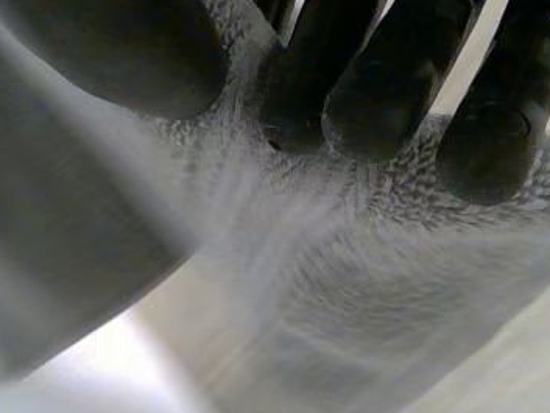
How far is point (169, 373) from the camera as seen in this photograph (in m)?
0.679

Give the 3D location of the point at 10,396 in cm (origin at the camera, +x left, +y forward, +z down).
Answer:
(21.2, 49.4, 15.2)

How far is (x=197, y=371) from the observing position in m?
0.691

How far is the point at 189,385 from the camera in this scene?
0.685 metres

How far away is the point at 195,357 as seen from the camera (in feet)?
2.281

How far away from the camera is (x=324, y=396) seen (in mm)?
622

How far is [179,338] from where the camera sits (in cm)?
70.8

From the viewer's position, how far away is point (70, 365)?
0.577 m

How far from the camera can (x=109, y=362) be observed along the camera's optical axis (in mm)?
626

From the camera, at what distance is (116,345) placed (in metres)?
0.660
